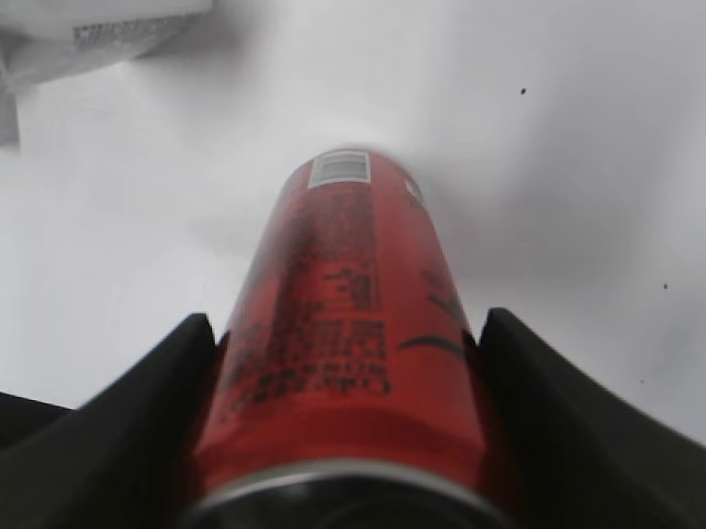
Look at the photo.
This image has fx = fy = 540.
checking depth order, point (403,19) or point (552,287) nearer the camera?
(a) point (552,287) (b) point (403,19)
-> (b)
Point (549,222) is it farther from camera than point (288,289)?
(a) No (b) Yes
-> (b)
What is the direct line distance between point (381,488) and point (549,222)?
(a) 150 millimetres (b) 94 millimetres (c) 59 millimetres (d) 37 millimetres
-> (a)
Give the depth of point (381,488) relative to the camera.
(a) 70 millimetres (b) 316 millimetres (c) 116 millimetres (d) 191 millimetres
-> (a)
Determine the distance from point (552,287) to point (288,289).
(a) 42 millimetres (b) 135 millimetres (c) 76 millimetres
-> (b)
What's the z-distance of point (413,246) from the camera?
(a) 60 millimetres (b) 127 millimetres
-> (b)
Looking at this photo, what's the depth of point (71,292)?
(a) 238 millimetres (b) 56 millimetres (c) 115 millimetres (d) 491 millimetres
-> (a)
